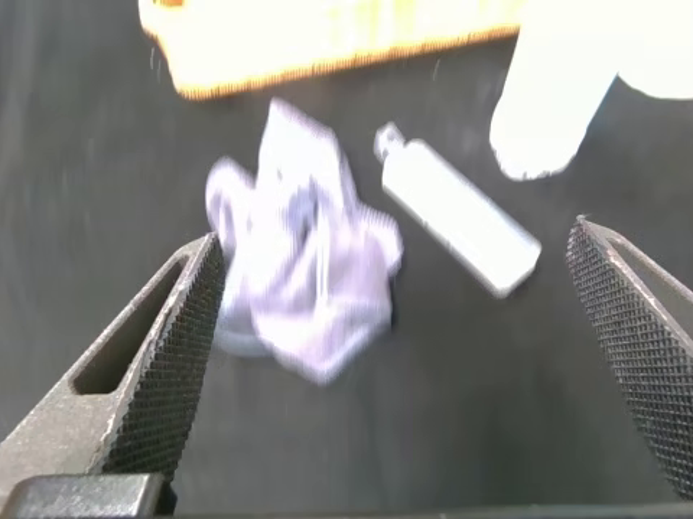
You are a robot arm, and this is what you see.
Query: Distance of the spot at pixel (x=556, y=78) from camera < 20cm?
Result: no
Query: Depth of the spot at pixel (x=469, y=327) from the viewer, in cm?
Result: 29.2cm
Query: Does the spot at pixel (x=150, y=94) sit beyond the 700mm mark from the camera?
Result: no
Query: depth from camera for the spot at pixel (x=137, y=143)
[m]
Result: 0.375m
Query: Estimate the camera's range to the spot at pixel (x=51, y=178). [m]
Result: 0.364m
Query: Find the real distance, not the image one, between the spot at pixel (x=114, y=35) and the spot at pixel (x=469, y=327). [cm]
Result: 41.7cm
